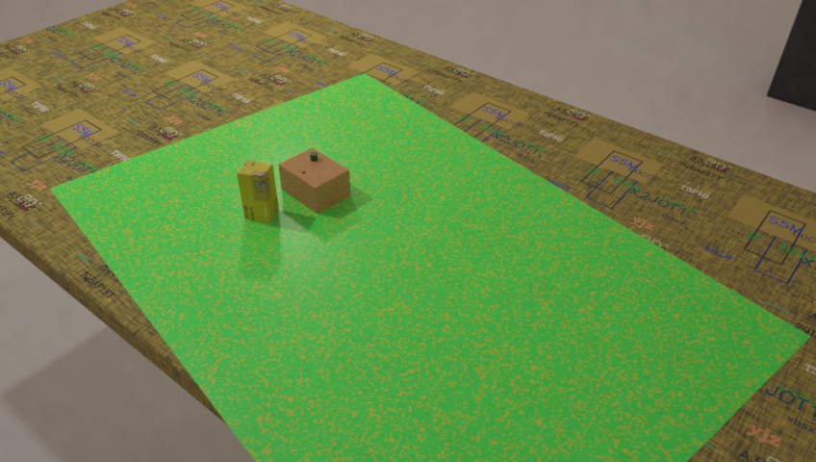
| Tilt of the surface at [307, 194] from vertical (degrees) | 0 |
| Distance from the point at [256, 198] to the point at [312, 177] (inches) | 2.4 |
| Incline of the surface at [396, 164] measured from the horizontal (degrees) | 0 |
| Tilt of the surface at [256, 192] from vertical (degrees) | 0 |
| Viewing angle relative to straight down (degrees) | 51 |
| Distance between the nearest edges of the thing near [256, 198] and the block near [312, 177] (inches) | 0.9 |
